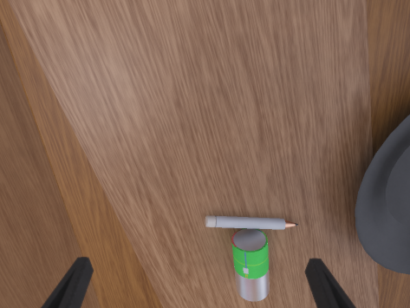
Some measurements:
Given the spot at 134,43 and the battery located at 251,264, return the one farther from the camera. The battery located at 251,264
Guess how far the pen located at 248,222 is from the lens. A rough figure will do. 0.25 m
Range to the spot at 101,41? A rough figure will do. 0.19 m
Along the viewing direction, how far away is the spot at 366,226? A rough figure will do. 0.26 m
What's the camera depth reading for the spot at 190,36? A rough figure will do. 0.19 m
